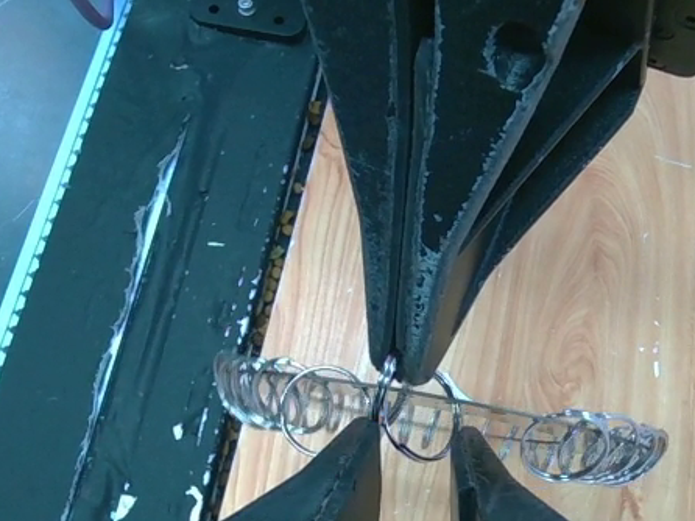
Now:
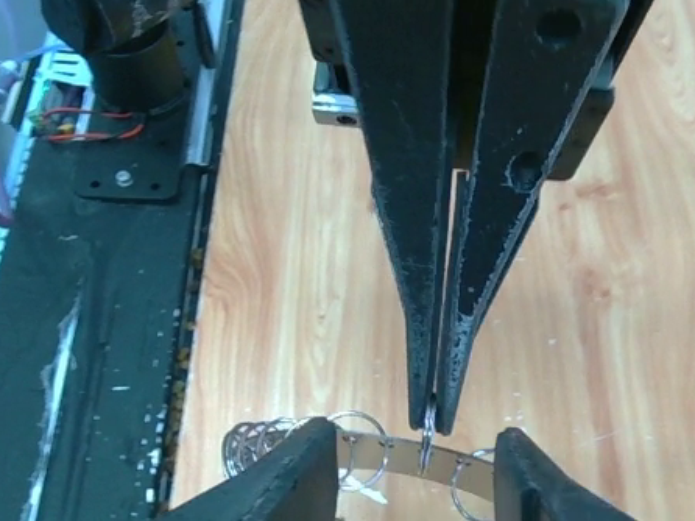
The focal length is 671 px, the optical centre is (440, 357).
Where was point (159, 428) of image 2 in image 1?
[251, 294]
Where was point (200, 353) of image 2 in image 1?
[305, 218]
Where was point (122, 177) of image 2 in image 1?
[244, 4]
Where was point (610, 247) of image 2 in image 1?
out of view
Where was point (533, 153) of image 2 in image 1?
moved
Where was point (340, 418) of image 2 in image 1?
hidden
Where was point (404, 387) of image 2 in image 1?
[527, 293]
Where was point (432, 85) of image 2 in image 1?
moved
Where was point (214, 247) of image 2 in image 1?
hidden
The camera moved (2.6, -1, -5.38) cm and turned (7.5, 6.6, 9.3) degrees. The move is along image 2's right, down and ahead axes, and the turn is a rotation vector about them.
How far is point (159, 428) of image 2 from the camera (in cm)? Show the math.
Match in image 1: (251, 294)
Lens distortion: small
Corrected for the turn = (251, 294) rotated by (-7.5, -6.6, -9.3) degrees = (164, 420)
Parallax in y = 420 - 428 = -8 px, too small to triangulate
Depth ~ 40.2 cm
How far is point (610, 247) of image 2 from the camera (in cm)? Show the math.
Match in image 1: out of view, so can't triangulate
Depth ~ 49.7 cm
